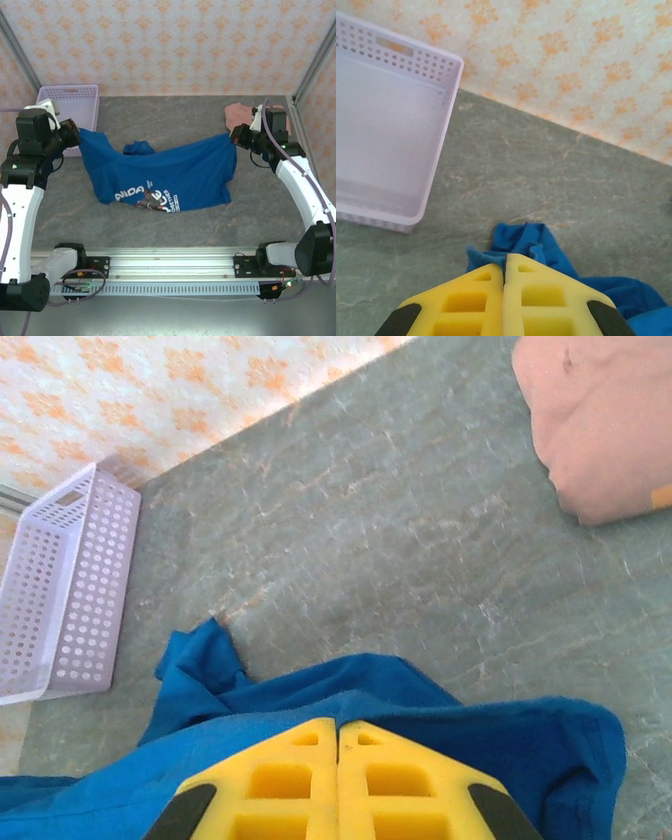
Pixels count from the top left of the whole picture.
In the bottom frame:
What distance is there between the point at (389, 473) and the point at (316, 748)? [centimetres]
34.6
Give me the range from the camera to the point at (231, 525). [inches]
19.9
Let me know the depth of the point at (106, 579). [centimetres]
57.6
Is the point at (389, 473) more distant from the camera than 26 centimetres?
yep
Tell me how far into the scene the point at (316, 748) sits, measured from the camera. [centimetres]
7.6
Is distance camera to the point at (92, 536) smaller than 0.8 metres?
yep
